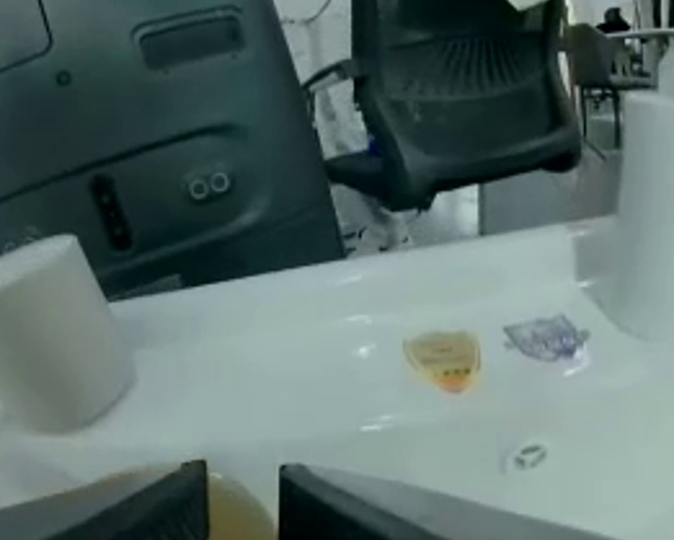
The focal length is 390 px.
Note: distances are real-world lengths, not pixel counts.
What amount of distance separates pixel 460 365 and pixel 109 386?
19.5 centimetres

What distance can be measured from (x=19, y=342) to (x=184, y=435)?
99 millimetres

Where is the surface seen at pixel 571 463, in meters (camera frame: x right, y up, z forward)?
(0.108, -0.084, 0.159)

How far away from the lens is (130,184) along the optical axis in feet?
1.29

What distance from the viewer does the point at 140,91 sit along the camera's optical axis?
0.37 m

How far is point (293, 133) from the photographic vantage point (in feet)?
1.59

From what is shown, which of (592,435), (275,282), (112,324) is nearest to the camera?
(592,435)

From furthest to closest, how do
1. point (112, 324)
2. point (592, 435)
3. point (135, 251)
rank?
point (135, 251) → point (112, 324) → point (592, 435)

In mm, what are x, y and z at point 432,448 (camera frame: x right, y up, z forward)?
(46, -80, 173)

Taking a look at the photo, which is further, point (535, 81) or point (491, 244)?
point (535, 81)

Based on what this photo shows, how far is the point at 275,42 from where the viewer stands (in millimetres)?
448

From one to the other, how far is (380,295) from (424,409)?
77mm

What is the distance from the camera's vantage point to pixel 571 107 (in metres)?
0.82

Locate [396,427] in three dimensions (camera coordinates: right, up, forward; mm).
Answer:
(30, -74, 181)

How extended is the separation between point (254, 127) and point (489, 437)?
404 millimetres

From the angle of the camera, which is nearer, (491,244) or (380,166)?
(491,244)

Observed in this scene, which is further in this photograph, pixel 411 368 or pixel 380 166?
pixel 380 166

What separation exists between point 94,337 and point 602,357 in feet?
0.90

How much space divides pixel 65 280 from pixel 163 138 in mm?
279

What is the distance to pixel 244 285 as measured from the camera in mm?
255

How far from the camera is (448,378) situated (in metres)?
0.20

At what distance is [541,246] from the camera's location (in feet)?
0.83

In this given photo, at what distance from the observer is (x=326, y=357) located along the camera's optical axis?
0.22m
